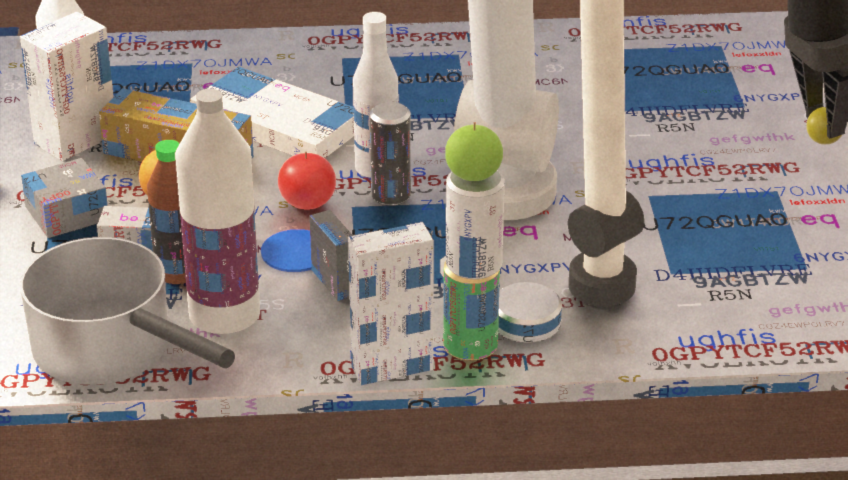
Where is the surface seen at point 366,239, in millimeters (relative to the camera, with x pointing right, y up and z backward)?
(-65, 1, -2249)

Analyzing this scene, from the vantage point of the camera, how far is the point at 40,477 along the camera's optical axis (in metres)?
3.170

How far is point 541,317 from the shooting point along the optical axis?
7.822ft

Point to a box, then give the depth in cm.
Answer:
(286, 113), 277.6 cm

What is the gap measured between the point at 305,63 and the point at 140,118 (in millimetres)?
347

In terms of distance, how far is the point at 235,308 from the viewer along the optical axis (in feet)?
7.867

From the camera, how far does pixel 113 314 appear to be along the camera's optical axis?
2440 mm

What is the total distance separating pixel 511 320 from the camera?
238.4 cm

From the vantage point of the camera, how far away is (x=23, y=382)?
2.338m

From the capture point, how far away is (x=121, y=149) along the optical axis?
8.963 ft

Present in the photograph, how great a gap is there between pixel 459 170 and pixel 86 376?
0.508 meters

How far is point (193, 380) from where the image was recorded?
234.1 cm

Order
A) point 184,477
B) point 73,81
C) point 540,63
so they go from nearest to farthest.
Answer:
point 73,81
point 540,63
point 184,477

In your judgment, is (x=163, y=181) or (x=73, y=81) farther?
(x=73, y=81)

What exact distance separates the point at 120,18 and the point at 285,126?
1773 millimetres

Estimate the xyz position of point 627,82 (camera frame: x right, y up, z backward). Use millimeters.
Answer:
(299, 231, -2909)

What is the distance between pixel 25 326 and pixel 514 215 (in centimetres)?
64.8

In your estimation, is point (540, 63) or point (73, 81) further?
point (540, 63)
